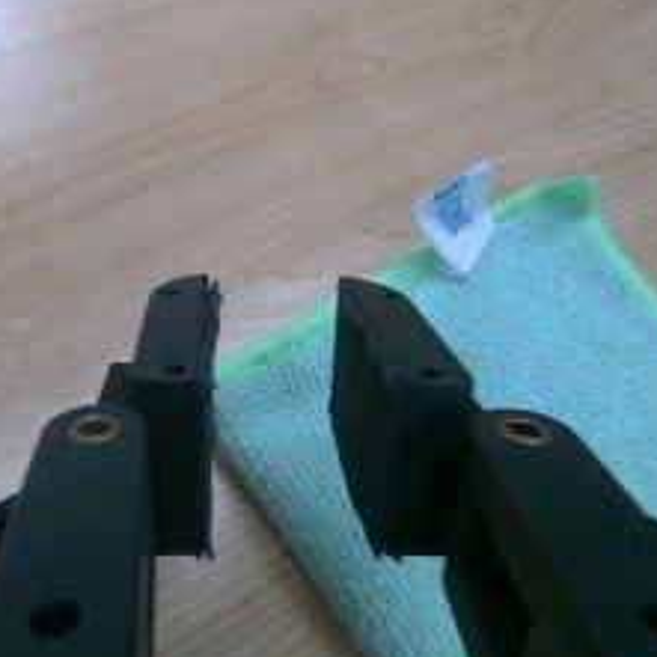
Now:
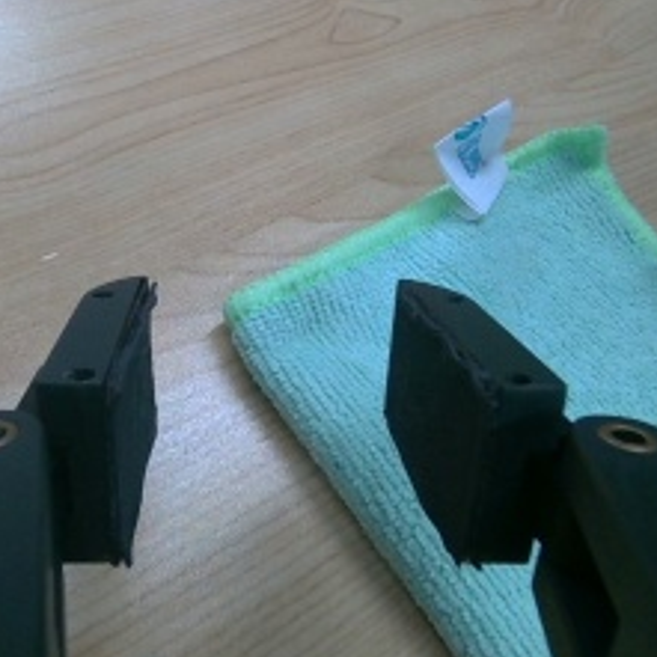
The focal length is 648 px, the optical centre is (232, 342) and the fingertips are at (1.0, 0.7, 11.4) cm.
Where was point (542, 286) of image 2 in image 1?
[530, 347]
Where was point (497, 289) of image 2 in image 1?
[481, 354]
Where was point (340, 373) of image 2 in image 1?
[312, 450]
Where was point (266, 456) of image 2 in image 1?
[237, 533]
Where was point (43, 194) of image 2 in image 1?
[14, 259]
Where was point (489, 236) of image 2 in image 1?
[473, 295]
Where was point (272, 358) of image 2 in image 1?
[242, 434]
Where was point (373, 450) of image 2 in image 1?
[344, 535]
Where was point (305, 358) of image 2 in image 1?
[276, 434]
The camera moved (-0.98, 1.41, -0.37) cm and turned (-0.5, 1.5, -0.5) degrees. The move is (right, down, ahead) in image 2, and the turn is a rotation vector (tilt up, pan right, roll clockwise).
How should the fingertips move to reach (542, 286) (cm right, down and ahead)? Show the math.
Match in image 1: (530, 347)
Lens distortion: small
With the camera's turn undone = (530, 347) rotated by (0.5, -1.5, 0.5) degrees = (510, 344)
Shift in y = 344 - 286 = 58 px
Pixels from centre = 344 - 342 = 2 px
Depth = (focal length * move down - pixels from centre * move ahead) / shift = (648 * 1.41 - 2 * (-0.37)) / 58 = (913.68 - (-0.74)) / 58 = 914.42 / 58 = 15.8 cm
Right of the camera = (x - centre x) * depth / focal length = (542 - 232) * 15.8 / 648 = 7.6 cm
Down from the camera = (y - centre y) * depth / focal length = (286 - 342) * 15.8 / 648 = -1.4 cm
Offset = (right, down, depth) - fingertips = (7.6, -1.4, 15.8) - (1.0, 0.7, 11.4) = (6.6, -2.1, 4.4) cm
If I closed now, would that point be between the fingertips? no
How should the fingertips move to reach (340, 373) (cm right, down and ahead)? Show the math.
Match in image 1: (312, 450)
Lens distortion: small
With the camera's turn undone = (312, 450) rotated by (0.5, -1.5, 0.5) degrees = (294, 445)
Shift in y = 445 - 373 = 72 px
Pixels from centre = 445 - 342 = 103 px
Depth = (focal length * move down - pixels from centre * move ahead) / shift = (648 * 1.41 - 103 * (-0.37)) / 72 = (913.68 - (-38.11)) / 72 = 951.79 / 72 = 13.2 cm
Right of the camera = (x - centre x) * depth / focal length = (340 - 232) * 13.2 / 648 = 2.2 cm
Down from the camera = (y - centre y) * depth / focal length = (373 - 342) * 13.2 / 648 = 0.6 cm
Offset = (right, down, depth) - fingertips = (2.2, 0.6, 13.2) - (1.0, 0.7, 11.4) = (1.2, -0.1, 1.8) cm
If I closed now, would that point be between the fingertips? no
